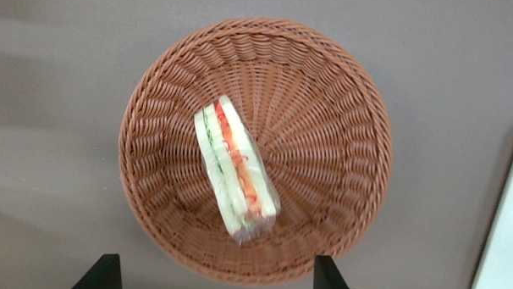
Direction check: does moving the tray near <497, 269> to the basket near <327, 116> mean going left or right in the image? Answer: left
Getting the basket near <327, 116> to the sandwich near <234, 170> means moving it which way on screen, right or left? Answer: left
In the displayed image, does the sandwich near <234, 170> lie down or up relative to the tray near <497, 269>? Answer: up
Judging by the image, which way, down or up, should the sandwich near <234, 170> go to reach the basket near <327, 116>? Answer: up
